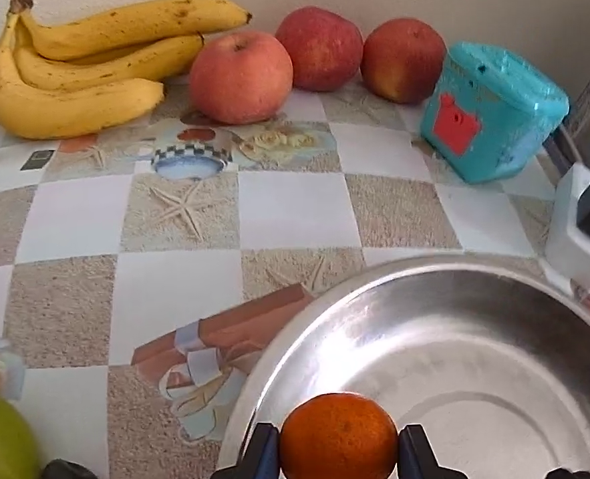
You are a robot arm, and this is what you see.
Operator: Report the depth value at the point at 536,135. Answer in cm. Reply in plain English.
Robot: Approximately 25.9cm.
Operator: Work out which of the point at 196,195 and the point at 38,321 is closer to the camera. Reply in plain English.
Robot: The point at 38,321, it seems.
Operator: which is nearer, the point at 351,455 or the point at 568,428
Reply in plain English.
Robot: The point at 351,455 is closer to the camera.
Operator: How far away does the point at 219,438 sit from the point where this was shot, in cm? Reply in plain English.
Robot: I'd say 15.8cm.
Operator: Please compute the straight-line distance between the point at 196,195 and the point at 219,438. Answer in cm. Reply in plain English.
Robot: Looks like 14.1cm.
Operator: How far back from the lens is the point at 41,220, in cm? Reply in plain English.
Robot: Estimated at 21.8cm.
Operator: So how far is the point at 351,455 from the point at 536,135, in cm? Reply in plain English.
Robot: About 26.6cm, straight-line.
